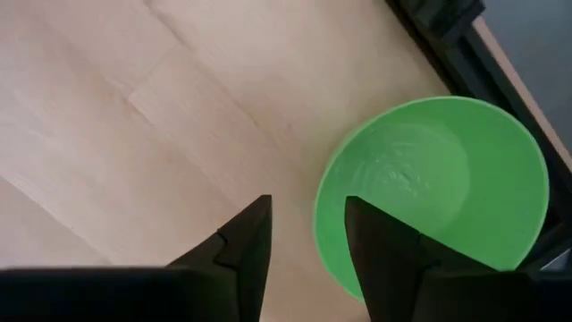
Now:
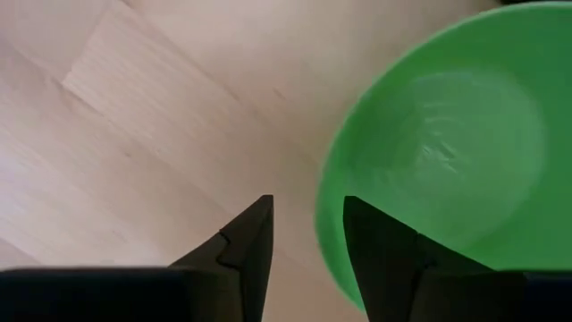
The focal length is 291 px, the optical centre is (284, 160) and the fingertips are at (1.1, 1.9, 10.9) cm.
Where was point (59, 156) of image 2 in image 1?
[114, 155]
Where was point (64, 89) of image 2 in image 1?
[128, 104]
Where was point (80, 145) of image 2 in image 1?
[132, 148]
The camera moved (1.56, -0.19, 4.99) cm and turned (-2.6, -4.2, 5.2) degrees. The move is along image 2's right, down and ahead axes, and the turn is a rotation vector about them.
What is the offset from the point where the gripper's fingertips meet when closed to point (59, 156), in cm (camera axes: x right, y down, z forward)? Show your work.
Same point in image 1: (114, 155)
Lens distortion: small
With the camera's turn undone = (114, 155) rotated by (2.6, 4.2, -5.2) degrees = (141, 156)
Disparity in x = 141 - 59 = 82 px
Pixels from centre = 141 - 284 = -143 px
Depth = (focal length * move right - pixels from centre * move ahead) / disparity = (291 * 1.56 - (-143) * 4.99) / 82 = (453.96 - (-713.57)) / 82 = 1167.53 / 82 = 14.2 cm
Right of the camera = (x - centre x) * depth / focal length = (59 - 284) * 14.2 / 291 = -11.0 cm
Down from the camera = (y - centre y) * depth / focal length = (156 - 160) * 14.2 / 291 = -0.2 cm
From the fingertips = (right, down, depth) - fingertips = (-11.0, -0.2, 14.2) - (1.1, 1.9, 10.9) = (-12.1, -2.1, 3.3) cm
Would the fingertips close on that exact spot? no
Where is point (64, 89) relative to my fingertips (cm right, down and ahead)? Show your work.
Same point in image 1: (128, 104)
Lens distortion: small
With the camera's turn undone = (128, 104) rotated by (2.6, 4.2, -5.2) degrees = (148, 106)
Disparity in x = 148 - 64 = 84 px
Pixels from centre = 148 - 284 = -136 px
Depth = (focal length * move right - pixels from centre * move ahead) / disparity = (291 * 1.56 - (-136) * 4.99) / 84 = (453.96 - (-678.64)) / 84 = 1132.6 / 84 = 13.5 cm
Right of the camera = (x - centre x) * depth / focal length = (64 - 284) * 13.5 / 291 = -10.2 cm
Down from the camera = (y - centre y) * depth / focal length = (89 - 160) * 13.5 / 291 = -3.3 cm
From the fingertips = (right, down, depth) - fingertips = (-10.2, -3.3, 13.5) - (1.1, 1.9, 10.9) = (-11.3, -5.2, 2.6) cm
Would the fingertips close on that exact spot? no
